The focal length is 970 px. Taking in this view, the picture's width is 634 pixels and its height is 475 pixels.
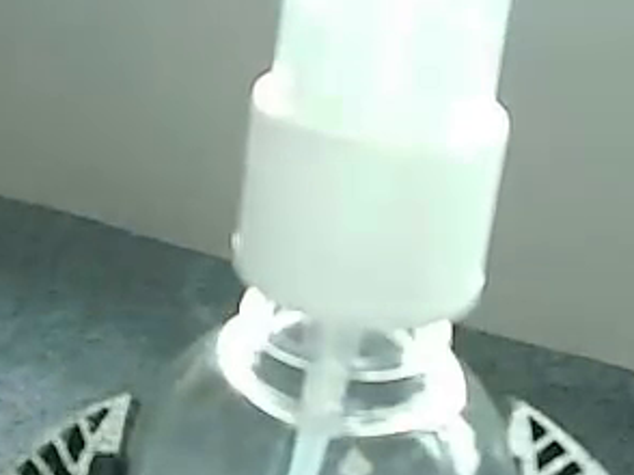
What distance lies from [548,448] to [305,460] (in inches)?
1.16

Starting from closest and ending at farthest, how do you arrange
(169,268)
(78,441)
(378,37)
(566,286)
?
1. (378,37)
2. (78,441)
3. (566,286)
4. (169,268)

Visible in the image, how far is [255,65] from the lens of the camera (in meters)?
0.514

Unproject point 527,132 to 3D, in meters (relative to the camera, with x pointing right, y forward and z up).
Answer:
(0.098, 0.468, 0.049)

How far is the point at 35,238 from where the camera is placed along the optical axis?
0.568 m

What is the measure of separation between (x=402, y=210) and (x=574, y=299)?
0.413 m

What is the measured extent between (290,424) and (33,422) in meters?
0.322

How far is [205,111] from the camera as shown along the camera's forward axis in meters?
0.536

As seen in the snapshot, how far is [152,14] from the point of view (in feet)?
1.739

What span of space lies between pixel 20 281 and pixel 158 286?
0.075 meters

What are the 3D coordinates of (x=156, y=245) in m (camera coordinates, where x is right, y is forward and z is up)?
(-0.096, 0.573, -0.005)

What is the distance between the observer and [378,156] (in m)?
0.087

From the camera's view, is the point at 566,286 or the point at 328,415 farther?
the point at 566,286

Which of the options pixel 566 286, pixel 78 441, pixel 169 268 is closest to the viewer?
pixel 78 441

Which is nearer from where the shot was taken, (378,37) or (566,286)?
(378,37)

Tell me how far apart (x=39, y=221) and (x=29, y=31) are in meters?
0.115

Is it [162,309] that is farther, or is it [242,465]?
[162,309]

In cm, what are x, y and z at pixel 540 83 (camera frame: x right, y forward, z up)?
(10.2, 45.8, 7.1)

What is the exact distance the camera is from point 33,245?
1.830 feet

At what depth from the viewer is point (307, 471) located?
0.320 feet

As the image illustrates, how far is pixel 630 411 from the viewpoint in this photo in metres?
0.445

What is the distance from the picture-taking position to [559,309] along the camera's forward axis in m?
0.488

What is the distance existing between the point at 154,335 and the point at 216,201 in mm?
109
